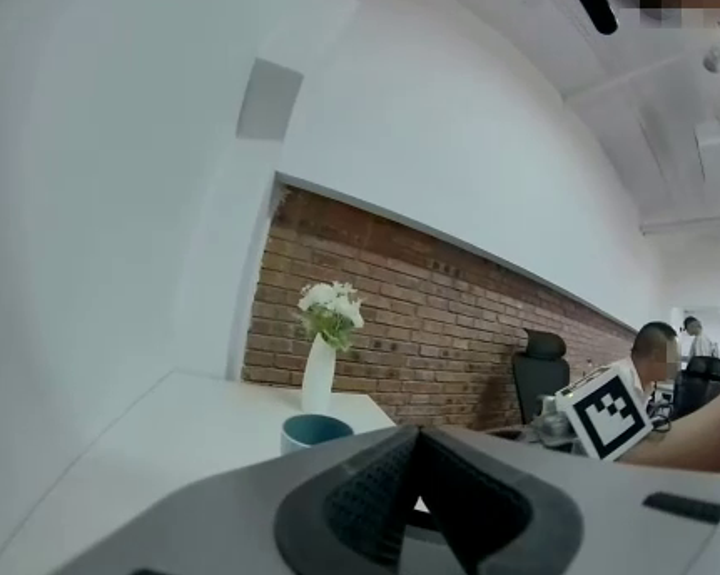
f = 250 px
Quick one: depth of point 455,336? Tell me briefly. The distance from the camera to point 455,336 is 114.7 cm.
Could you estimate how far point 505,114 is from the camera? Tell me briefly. Seen from the camera, point 505,114 lies at a depth of 111.4 cm.
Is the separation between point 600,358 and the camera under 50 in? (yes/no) No
